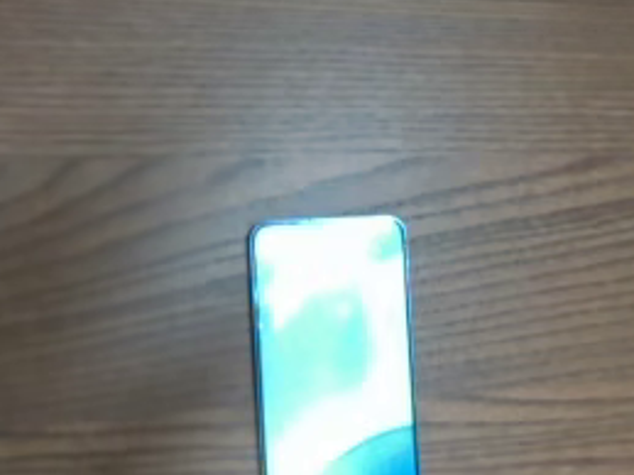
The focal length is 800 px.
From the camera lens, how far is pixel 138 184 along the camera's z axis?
1.234ft

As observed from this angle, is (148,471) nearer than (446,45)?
Yes

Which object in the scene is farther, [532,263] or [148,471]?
[532,263]

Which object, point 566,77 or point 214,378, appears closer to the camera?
point 214,378

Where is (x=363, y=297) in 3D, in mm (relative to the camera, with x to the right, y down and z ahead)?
(23, 29, 381)

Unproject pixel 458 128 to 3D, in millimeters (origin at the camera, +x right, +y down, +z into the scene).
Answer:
(73, -56, 404)

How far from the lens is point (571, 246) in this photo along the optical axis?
41.0 cm

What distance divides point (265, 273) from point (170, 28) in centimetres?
12.5

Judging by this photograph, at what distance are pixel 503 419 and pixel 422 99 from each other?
0.168m

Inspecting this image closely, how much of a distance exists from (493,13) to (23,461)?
0.314 metres

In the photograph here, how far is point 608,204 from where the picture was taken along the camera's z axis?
41.5cm

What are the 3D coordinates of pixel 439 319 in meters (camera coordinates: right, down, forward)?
(0.062, 0.041, 0.396)

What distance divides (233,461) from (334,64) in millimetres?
197

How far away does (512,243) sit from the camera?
40.5cm

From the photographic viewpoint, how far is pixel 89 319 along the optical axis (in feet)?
1.212

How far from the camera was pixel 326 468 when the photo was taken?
14.75 inches

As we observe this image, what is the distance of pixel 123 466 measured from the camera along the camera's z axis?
369 mm

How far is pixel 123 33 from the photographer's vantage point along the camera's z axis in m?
0.379

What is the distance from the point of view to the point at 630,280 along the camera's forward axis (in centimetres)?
41.5

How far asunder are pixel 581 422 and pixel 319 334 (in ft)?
0.486

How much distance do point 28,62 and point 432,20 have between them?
0.196 m
